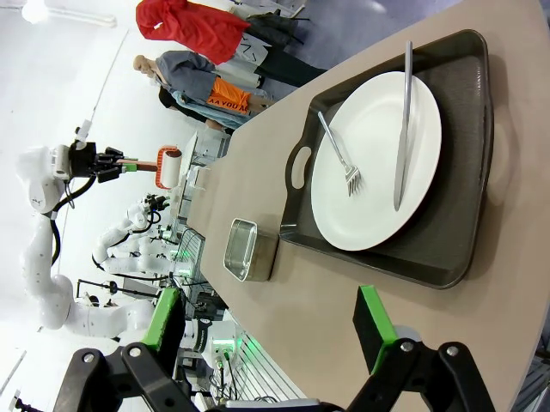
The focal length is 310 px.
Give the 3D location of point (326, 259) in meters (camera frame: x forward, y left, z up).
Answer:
(0.481, -0.080, -0.076)

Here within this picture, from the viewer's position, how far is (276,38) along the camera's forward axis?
2.953 meters

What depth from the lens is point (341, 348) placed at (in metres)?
0.394

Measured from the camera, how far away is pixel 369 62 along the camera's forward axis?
1.606ft

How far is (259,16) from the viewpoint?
114.44 inches

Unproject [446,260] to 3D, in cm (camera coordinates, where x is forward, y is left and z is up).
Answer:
(28.4, -17.4, -5.0)

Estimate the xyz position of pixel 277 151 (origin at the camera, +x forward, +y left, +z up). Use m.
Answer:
(0.773, -0.003, 0.150)

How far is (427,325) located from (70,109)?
16.631ft

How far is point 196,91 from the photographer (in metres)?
3.042

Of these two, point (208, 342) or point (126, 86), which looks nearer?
point (208, 342)

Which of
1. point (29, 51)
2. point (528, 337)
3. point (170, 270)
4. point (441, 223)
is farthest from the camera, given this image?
point (29, 51)

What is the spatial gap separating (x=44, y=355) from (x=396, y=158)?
4.297 meters

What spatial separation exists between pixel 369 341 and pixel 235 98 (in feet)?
10.871

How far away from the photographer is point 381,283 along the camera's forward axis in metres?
0.364

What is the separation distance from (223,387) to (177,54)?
2997 millimetres

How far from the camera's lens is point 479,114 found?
273 millimetres

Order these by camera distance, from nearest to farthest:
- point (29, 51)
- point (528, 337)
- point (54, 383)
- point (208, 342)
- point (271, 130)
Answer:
point (528, 337) < point (271, 130) < point (208, 342) < point (54, 383) < point (29, 51)

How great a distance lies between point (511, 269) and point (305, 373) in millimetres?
347

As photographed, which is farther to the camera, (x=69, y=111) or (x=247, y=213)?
(x=69, y=111)

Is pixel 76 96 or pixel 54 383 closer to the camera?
pixel 54 383

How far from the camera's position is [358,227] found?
0.406 meters

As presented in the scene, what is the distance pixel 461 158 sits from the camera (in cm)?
28.9

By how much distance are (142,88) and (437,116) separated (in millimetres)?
4922
